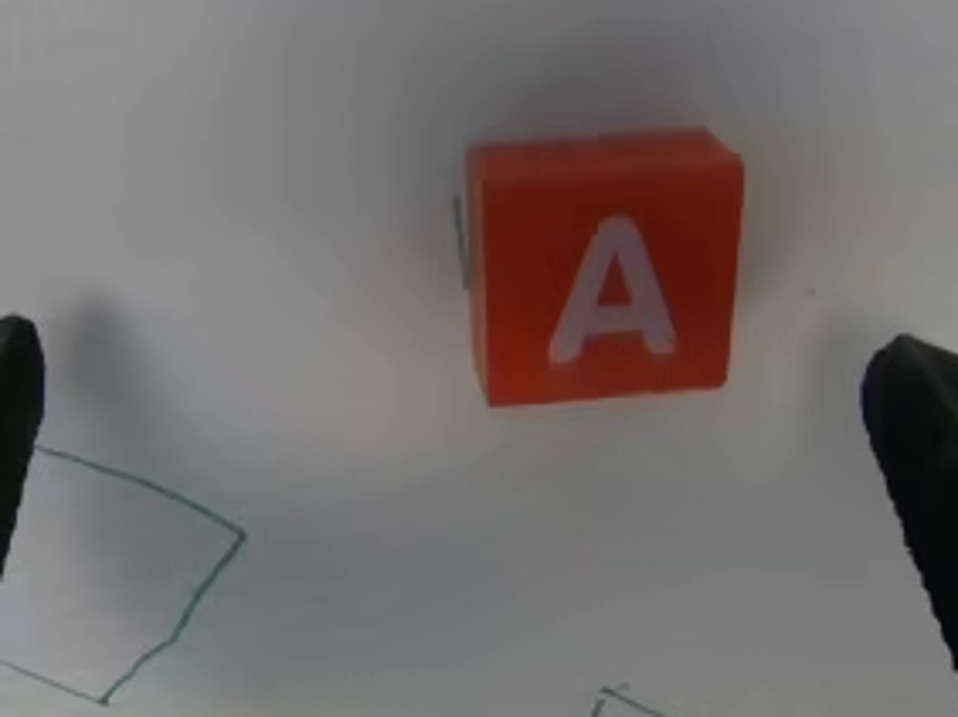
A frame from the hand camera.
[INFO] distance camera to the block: 12.1 cm
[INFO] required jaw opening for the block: 2.9 cm
